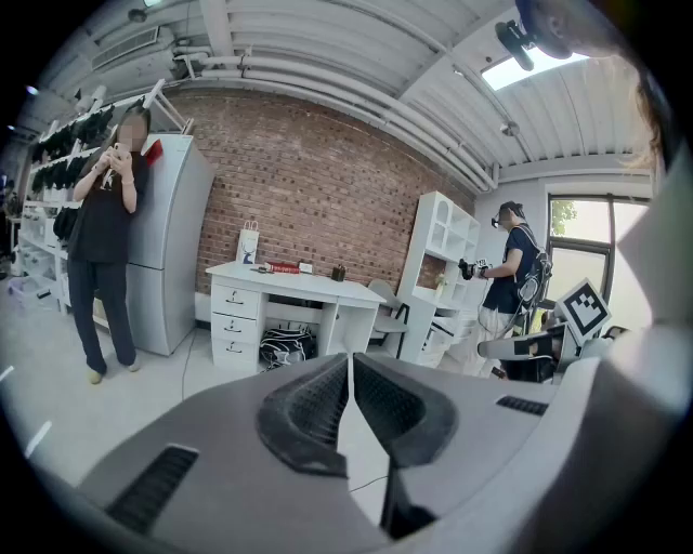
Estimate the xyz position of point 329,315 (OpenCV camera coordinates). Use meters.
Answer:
(-0.128, 0.308, 1.218)

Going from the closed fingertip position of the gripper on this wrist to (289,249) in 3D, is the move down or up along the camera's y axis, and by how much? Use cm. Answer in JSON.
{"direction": "up", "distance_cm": 29.1}

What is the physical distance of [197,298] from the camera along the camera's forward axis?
1.213m

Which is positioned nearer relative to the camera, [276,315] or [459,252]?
[276,315]

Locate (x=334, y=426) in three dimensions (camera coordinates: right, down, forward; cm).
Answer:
(-0.8, 9.5, 8.0)

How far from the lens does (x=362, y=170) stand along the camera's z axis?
1.525 m

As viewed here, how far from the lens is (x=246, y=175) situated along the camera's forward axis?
1.202 meters

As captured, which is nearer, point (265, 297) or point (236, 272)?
point (236, 272)

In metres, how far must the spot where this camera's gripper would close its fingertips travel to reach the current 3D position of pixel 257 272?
1.142

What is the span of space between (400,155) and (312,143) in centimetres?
101.7

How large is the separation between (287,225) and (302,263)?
1.238ft

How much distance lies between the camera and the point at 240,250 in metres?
1.194

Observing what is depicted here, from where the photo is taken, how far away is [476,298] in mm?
1840

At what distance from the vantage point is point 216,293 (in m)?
0.847

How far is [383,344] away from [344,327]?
595 mm

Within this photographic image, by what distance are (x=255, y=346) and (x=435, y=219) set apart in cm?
198.4

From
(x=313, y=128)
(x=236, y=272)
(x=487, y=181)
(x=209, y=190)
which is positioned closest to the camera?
(x=236, y=272)

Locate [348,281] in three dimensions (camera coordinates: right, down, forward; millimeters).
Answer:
(15, 68, 1618)

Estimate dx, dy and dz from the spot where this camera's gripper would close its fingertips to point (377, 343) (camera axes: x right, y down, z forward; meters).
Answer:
(0.370, 0.790, 1.791)

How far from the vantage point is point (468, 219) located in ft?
5.777

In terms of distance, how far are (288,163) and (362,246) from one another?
1080mm

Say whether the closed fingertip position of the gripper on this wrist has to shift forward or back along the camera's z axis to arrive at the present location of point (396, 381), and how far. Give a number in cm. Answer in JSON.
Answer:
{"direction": "back", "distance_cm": 4.2}

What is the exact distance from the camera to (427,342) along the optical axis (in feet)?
4.400

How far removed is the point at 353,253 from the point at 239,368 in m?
1.416

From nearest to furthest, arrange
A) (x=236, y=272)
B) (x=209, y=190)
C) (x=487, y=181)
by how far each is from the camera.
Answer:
(x=236, y=272) → (x=209, y=190) → (x=487, y=181)

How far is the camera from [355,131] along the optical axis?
4.648 ft
